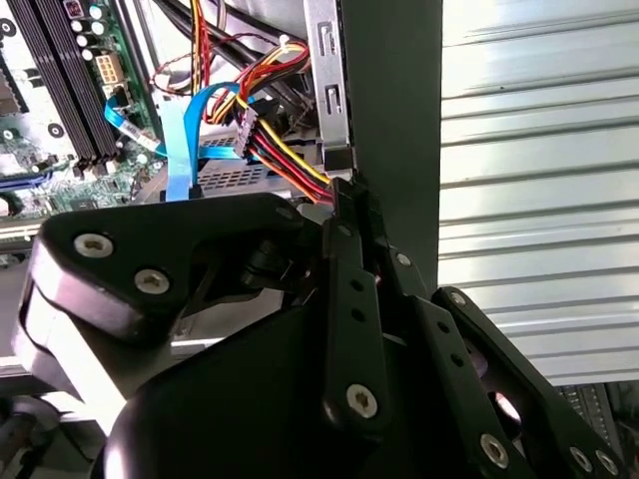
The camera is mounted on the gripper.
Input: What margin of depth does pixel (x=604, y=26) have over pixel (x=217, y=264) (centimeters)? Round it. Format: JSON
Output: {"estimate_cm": 19}
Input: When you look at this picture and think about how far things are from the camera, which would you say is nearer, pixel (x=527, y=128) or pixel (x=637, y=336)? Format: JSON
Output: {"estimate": "pixel (x=527, y=128)"}
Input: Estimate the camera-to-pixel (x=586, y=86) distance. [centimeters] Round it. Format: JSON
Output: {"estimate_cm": 31}
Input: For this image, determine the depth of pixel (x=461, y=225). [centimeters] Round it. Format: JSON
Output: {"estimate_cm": 38}
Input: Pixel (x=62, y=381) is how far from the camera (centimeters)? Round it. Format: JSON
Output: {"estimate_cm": 8}
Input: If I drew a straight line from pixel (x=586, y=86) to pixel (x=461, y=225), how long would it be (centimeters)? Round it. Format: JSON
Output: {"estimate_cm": 15}
